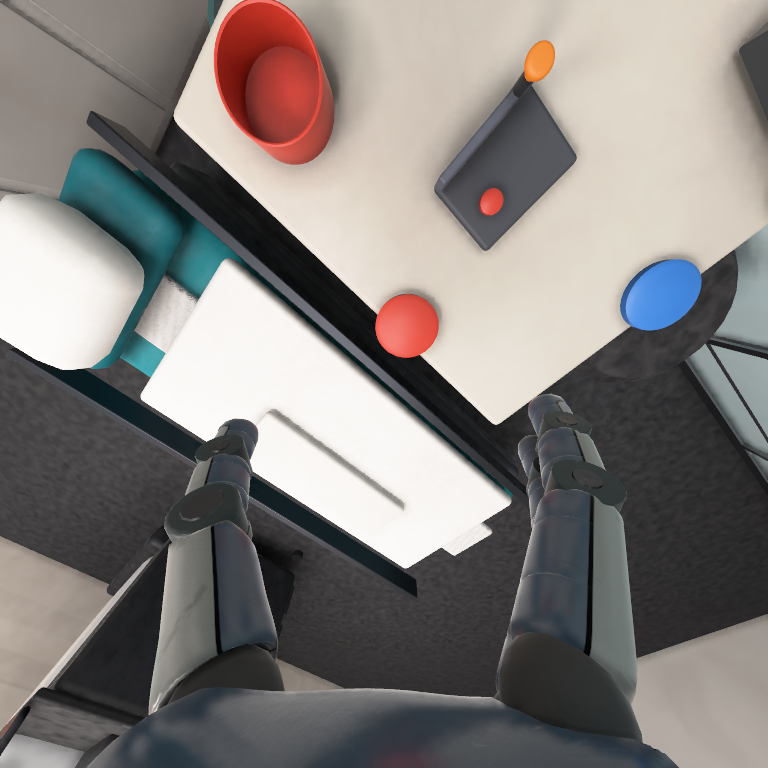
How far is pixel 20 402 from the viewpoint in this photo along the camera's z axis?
142.4 centimetres

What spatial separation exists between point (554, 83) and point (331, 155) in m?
0.25

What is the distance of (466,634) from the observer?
2218mm

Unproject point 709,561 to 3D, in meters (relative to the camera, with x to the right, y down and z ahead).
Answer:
(2.113, 1.152, 1.763)

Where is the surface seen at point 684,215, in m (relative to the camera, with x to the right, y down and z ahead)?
(0.365, -0.204, 0.330)

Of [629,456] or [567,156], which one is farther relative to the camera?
[629,456]

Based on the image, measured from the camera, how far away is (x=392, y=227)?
34.4 centimetres

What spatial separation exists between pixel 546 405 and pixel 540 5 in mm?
419

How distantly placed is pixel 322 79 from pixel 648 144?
0.36 metres

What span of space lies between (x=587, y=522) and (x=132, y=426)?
1.16m

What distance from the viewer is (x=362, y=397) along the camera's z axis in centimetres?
80.1

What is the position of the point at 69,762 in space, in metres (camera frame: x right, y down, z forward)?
(-1.228, 1.477, 1.060)

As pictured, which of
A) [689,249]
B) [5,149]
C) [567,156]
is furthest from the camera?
[5,149]

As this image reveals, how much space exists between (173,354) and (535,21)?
0.93m

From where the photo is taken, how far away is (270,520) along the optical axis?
173.4cm

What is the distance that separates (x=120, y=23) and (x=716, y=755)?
4.50 m

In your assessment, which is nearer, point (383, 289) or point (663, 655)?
point (383, 289)

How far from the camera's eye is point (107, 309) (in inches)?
22.75

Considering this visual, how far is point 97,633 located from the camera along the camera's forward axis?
42.14 inches

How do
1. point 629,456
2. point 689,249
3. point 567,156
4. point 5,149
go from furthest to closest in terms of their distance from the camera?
point 629,456 > point 5,149 > point 689,249 > point 567,156

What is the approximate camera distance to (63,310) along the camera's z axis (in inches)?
21.59

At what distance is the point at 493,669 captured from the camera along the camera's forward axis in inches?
96.27
